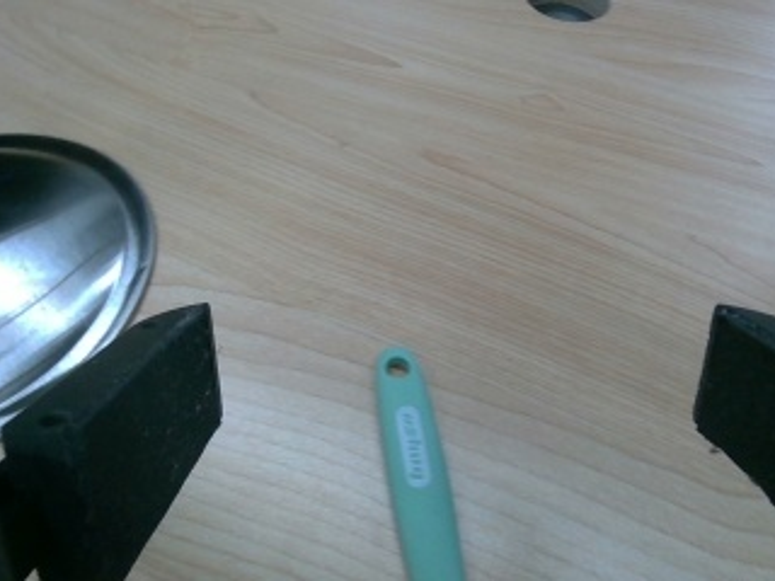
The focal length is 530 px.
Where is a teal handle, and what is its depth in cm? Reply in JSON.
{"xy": [412, 453], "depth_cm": 15.2}
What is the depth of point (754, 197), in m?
0.226
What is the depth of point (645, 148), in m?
0.240
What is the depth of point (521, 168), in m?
0.231
